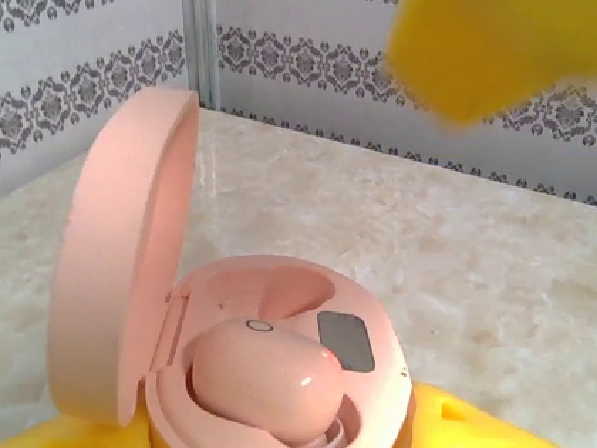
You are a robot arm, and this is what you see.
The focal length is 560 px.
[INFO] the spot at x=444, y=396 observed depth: 0.083 metres.
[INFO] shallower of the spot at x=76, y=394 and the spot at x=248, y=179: The spot at x=76, y=394.
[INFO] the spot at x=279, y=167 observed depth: 0.699 metres.
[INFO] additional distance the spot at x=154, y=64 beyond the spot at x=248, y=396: 0.739 metres.
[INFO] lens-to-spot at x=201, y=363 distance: 0.075 metres.
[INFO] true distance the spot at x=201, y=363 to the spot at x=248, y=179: 0.602 metres.
